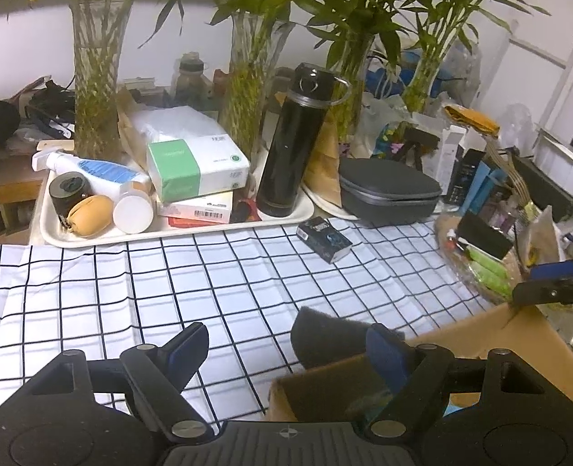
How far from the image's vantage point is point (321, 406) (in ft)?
0.58

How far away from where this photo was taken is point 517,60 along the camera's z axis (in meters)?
1.01

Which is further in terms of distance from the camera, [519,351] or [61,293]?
[61,293]

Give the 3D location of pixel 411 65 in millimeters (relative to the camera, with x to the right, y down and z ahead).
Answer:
(460, -629, 1081)

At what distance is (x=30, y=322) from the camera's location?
10.99 inches

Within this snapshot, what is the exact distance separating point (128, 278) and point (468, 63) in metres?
1.52

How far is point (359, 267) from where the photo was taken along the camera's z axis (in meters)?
0.50

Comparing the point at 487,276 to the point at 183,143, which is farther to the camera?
the point at 487,276

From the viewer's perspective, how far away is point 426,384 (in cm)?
7.4

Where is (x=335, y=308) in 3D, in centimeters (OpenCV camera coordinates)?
(6.3, 9.7, 42.5)

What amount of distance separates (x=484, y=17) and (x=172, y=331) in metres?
1.64

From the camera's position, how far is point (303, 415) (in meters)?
0.17

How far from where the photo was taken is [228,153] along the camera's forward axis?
47.8 centimetres

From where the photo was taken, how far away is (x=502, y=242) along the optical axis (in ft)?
1.97

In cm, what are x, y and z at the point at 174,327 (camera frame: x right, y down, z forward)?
(-12.2, 10.2, 34.0)

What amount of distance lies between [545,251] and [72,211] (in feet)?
2.95

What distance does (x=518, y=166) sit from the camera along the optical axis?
70.5 cm

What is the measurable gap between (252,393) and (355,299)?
20.3 cm

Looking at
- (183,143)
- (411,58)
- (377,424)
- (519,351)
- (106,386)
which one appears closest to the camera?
(377,424)

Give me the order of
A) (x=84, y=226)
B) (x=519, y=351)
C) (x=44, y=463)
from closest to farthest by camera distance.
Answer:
(x=44, y=463), (x=519, y=351), (x=84, y=226)

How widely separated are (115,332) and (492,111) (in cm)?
148.7

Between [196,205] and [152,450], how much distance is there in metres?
0.44

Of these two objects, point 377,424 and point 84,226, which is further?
point 84,226
